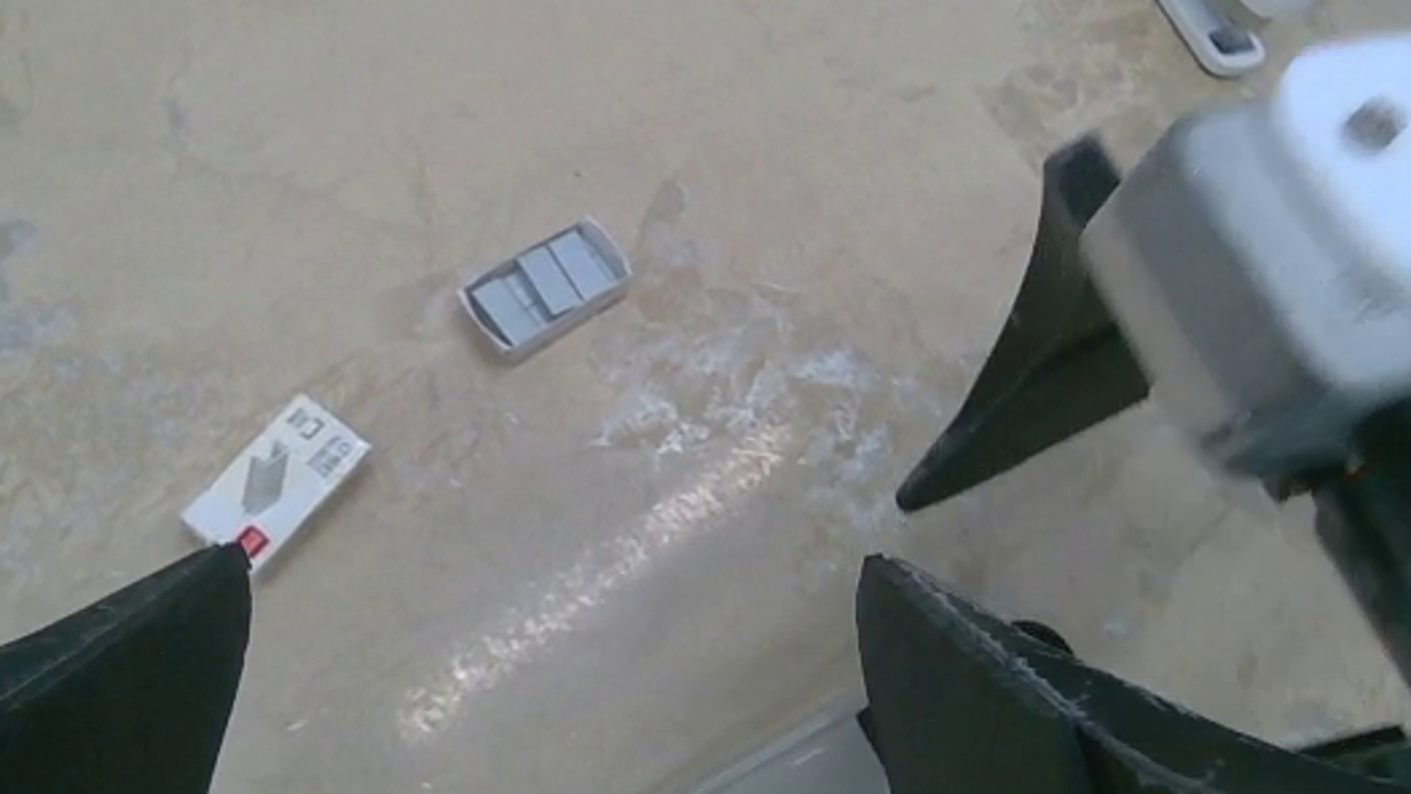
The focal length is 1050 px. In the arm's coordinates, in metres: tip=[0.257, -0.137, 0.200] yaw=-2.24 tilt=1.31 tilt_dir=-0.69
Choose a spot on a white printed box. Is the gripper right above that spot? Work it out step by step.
White printed box: at (304, 454)
Going straight down, the gripper lands at: (516, 766)
Gap right in the image ≈ -0.070 m
Gap up in the image ≈ 0.090 m
Image right, in the arm's axes = (cos(yaw), sin(yaw)) = (cos(-2.24), sin(-2.24)) = (-0.620, -0.784)
Image up, in the arm's axes = (-sin(yaw), cos(yaw)) = (0.784, -0.620)
Move = gap right × image right + gap up × image up = -0.070 × (-0.620, -0.784) + 0.090 × (0.784, -0.620) = (0.114, -0.001) m
Goal = tip + move = (0.257, -0.137) + (0.114, -0.001) = (0.371, -0.138) m
Distance to move = √(0.114² + (-0.001)²) = 0.114 m
Lined up (within 0.02 m)? 0.114 ≥ 0.02, so no
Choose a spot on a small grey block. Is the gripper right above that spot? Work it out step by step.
Small grey block: at (535, 264)
Going straight down, the gripper lands at: (516, 766)
Gap right in the image ≈ 0.000 m
Gap up in the image ≈ 0.169 m
Image right, in the arm's axes = (cos(yaw), sin(yaw)) = (cos(-2.24), sin(-2.24)) = (-0.620, -0.784)
Image up, in the arm's axes = (-sin(yaw), cos(yaw)) = (0.784, -0.620)
Move = gap right × image right + gap up × image up = 0.000 × (-0.620, -0.784) + 0.169 × (0.784, -0.620) = (0.132, -0.105) m
Goal = tip + move = (0.257, -0.137) + (0.132, -0.105) = (0.389, -0.242) m
Distance to move = √(0.132² + (-0.105)²) = 0.169 m
Lined up (within 0.02 m)? 0.169 ≥ 0.02, so no
